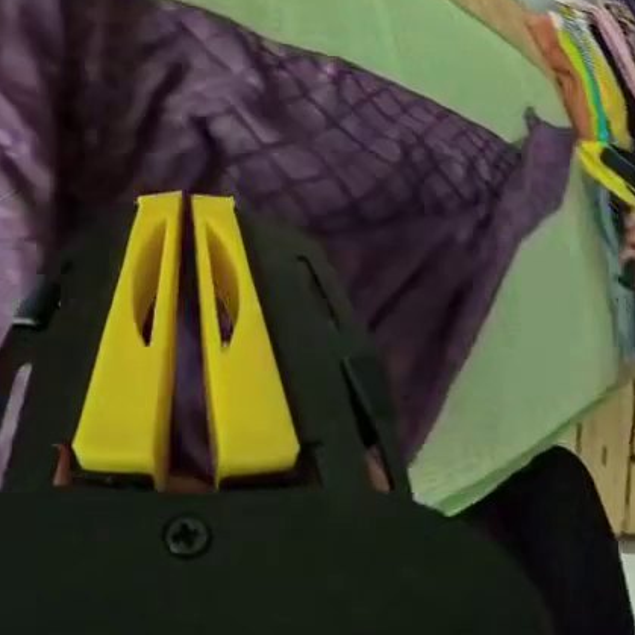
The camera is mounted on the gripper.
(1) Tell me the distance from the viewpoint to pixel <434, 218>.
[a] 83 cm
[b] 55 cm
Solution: b
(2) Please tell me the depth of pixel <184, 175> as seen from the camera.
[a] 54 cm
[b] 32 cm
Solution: b
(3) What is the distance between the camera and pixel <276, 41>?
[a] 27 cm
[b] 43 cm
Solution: b
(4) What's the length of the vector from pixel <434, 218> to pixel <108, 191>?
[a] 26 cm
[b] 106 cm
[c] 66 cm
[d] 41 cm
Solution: d
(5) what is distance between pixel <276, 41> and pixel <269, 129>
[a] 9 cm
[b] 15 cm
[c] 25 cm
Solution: b
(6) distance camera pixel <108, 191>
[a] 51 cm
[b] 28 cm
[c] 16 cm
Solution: b
